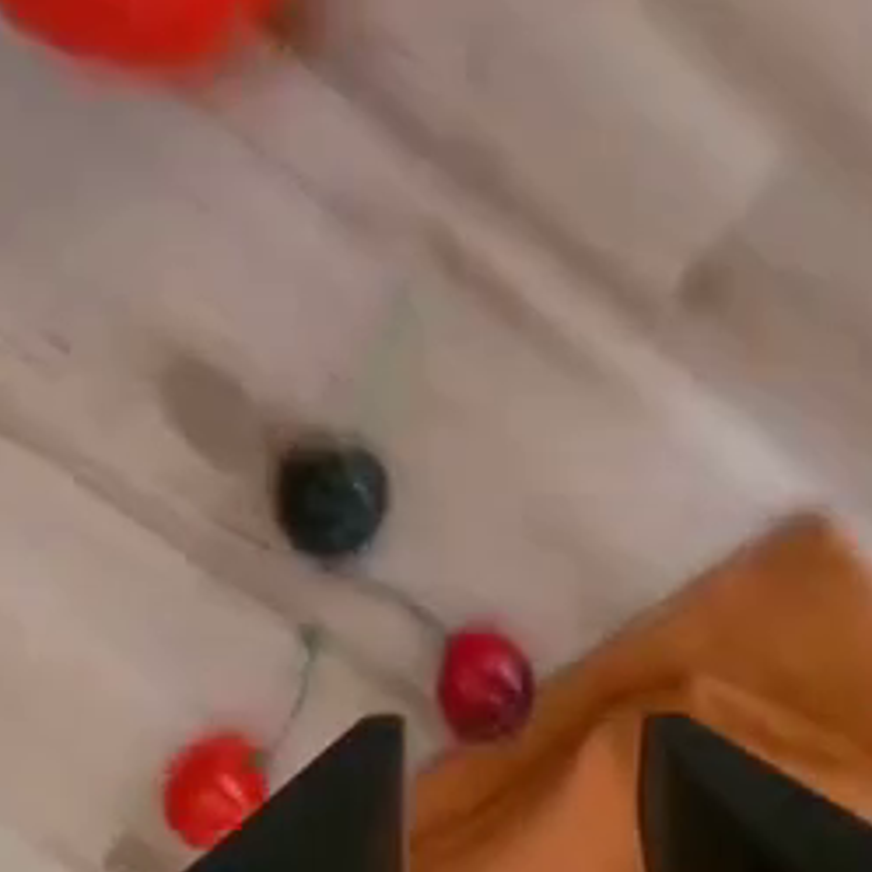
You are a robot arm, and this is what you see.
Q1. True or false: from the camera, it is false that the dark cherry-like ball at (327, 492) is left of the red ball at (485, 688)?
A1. False.

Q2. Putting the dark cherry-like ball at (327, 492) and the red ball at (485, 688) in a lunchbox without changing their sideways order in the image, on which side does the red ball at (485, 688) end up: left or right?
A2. Right.

